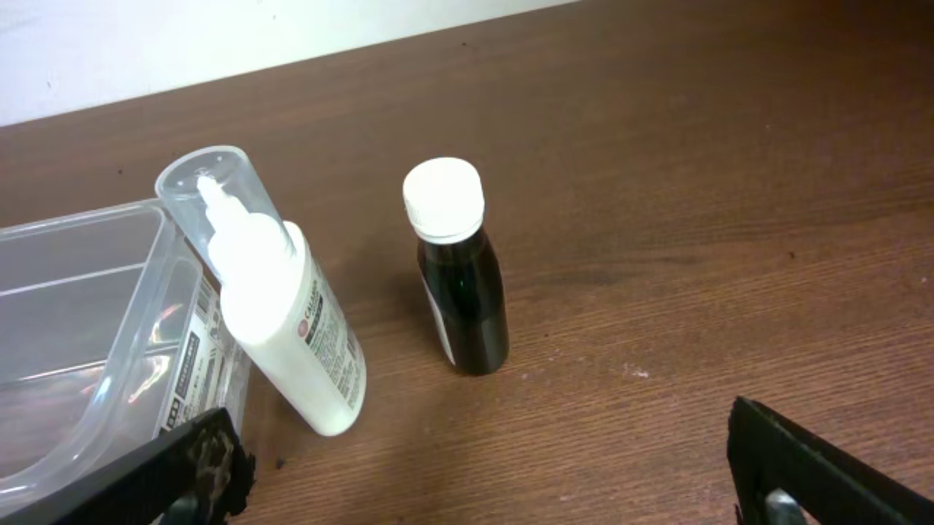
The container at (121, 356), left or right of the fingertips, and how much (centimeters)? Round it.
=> 12cm left
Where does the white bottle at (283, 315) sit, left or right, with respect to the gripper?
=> left
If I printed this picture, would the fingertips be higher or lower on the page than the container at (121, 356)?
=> lower
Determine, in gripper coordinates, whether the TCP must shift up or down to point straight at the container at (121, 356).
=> down
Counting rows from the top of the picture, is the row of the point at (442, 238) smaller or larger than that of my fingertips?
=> smaller
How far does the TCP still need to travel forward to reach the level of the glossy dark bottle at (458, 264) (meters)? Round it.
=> 0.10m
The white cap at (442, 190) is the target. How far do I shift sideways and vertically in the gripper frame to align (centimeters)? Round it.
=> 1cm left, 2cm up
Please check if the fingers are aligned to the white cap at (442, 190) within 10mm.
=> no
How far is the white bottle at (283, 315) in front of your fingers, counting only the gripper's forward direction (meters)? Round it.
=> 0.07m
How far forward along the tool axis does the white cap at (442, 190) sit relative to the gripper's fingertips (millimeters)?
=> 101mm
